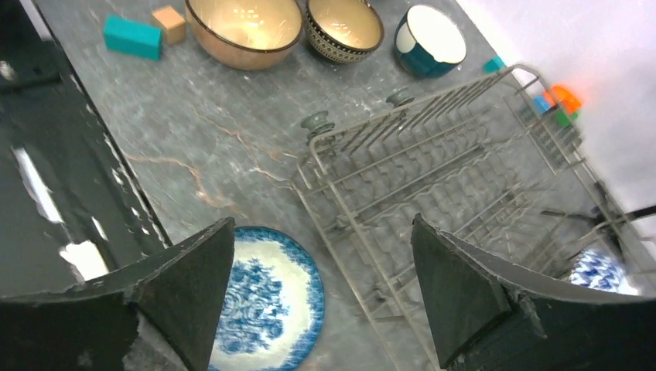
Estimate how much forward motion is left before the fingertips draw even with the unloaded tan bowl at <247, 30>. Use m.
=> The unloaded tan bowl at <247, 30>: 0.326m.
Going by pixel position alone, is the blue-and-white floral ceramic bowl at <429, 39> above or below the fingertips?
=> The blue-and-white floral ceramic bowl at <429, 39> appears above the fingertips in the picture.
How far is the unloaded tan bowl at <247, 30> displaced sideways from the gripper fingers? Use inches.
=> About 3.8in to the left.
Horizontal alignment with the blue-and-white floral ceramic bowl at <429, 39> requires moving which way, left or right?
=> Easy: right.
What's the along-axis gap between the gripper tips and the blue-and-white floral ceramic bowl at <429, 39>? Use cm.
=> About 39.4cm along the axis.
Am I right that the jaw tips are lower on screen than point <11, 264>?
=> No.
